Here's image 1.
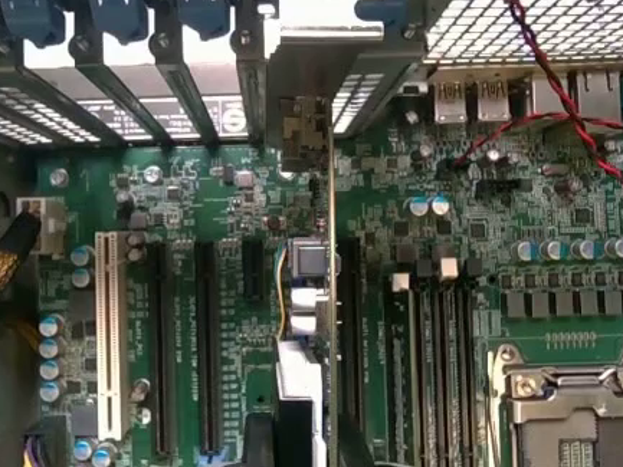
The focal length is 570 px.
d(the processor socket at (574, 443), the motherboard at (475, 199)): 11.2 centimetres
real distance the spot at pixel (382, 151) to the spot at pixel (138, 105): 11.3 centimetres
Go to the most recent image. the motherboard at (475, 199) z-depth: 25.4 centimetres
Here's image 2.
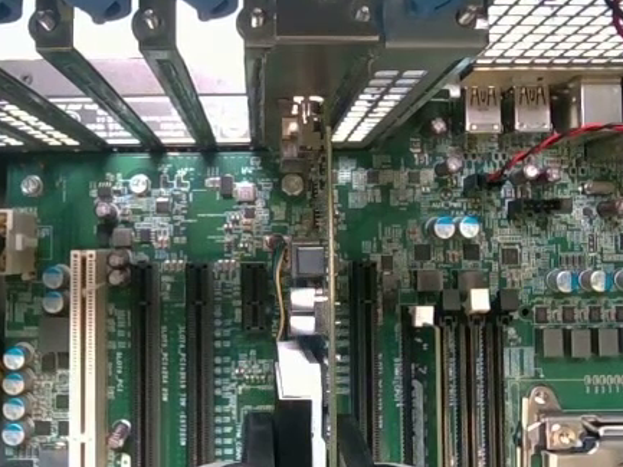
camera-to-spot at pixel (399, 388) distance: 21.8 centimetres
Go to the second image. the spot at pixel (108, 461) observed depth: 20.5 centimetres
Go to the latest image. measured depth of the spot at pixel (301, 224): 21.7 centimetres
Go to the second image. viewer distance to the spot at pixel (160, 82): 12.7 centimetres
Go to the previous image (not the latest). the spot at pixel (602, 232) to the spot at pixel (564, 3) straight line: 12.5 centimetres
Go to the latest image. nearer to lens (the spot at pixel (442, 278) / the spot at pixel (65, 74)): the spot at pixel (65, 74)
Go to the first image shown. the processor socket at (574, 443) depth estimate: 25.2 centimetres
